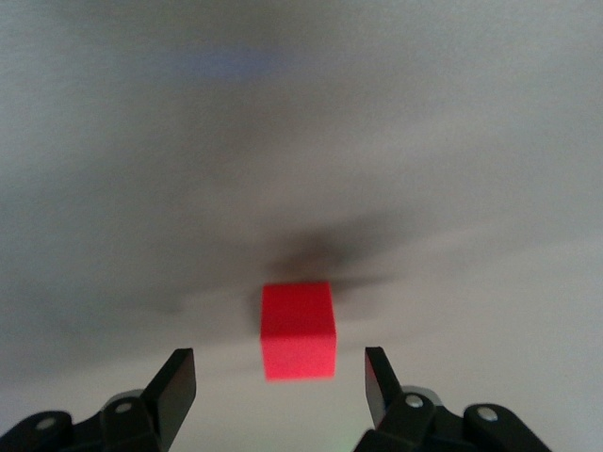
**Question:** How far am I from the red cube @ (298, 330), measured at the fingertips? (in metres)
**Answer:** 0.016 m.

